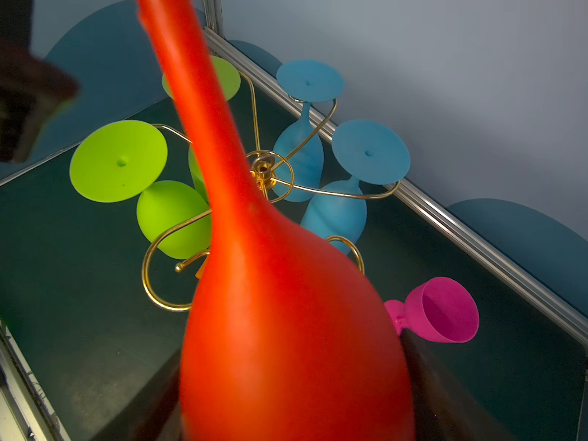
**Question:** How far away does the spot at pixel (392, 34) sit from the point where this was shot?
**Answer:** 41.3cm

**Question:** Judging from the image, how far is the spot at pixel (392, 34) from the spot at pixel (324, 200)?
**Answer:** 33.5cm

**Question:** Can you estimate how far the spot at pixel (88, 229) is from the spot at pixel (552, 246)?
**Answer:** 90.4cm

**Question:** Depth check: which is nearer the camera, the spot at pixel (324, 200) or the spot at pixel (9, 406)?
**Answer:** The spot at pixel (324, 200)

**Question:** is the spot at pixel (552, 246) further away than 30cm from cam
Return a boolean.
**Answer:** True

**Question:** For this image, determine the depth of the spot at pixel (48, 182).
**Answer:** 54.0cm

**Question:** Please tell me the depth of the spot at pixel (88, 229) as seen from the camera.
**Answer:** 50.9cm

